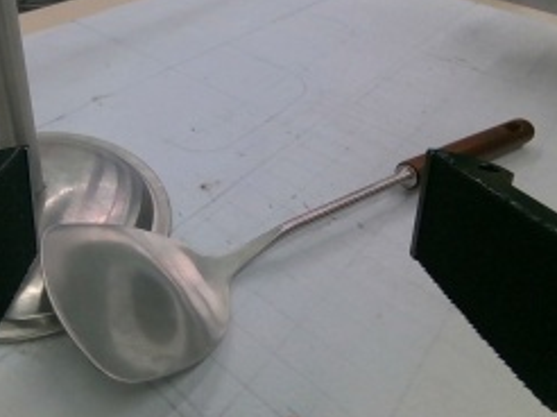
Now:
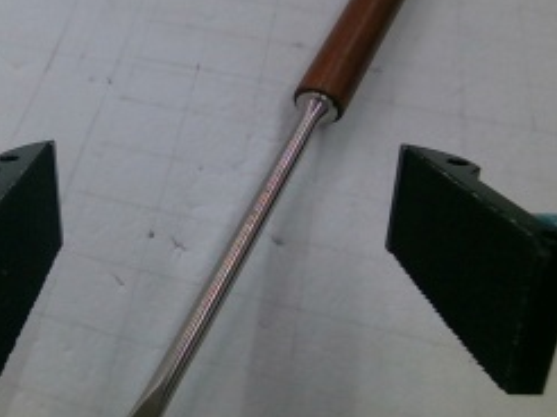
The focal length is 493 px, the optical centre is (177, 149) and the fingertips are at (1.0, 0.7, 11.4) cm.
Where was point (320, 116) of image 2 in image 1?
[406, 178]
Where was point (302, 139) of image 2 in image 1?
[391, 182]
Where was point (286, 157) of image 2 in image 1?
[373, 187]
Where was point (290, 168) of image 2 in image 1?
[373, 193]
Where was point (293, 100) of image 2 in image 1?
[394, 170]
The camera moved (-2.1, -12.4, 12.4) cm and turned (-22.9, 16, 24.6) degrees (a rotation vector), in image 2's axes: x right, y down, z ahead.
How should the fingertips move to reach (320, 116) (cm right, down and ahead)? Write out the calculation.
Match in image 1: (406, 178)
Lens distortion: small
Corrected for the turn = (406, 178) rotated by (22.9, -16, -24.6) degrees = (218, -87)
Parallax in y = -87 - 116 = -203 px
Pixels from centre = -87 - 149 = -236 px
Depth = (focal length · move down - pixels from centre · move ahead) / parallax = (493 · (-12.4) - (-236) · 12.4) / (-203) = (-6113.2 - (-2926.4)) / (-203) = -3186.8 / (-203) = 15.7 cm
Right of the camera = (x - centre x) · depth / focal length = (320 - 177) · 15.7 / 493 = 4.6 cm
Down from the camera = (y - centre y) · depth / focal length = (116 - 149) · 15.7 / 493 = -1.1 cm
Offset = (right, down, depth) - fingertips = (4.6, -1.1, 15.7) - (1.0, 0.7, 11.4) = (3.6, -1.8, 4.3) cm
Between the fingers? no
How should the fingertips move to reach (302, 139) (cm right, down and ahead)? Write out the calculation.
Match in image 1: (391, 182)
Lens distortion: small
Corrected for the turn = (391, 182) rotated by (22.9, -16, -24.6) degrees = (207, -78)
Parallax in y = -78 - 139 = -217 px
Pixels from centre = -78 - 149 = -227 px
Depth = (focal length · move down - pixels from centre · move ahead) / parallax = (493 · (-12.4) - (-227) · 12.4) / (-217) = (-6113.2 - (-2814.8)) / (-217) = -3298.4 / (-217) = 15.2 cm
Right of the camera = (x - centre x) · depth / focal length = (302 - 177) · 15.2 / 493 = 3.9 cm
Down from the camera = (y - centre y) · depth / focal length = (139 - 149) · 15.2 / 493 = -0.3 cm
Offset = (right, down, depth) - fingertips = (3.9, -0.3, 15.2) - (1.0, 0.7, 11.4) = (2.9, -1.0, 3.8) cm
Between the fingers? no
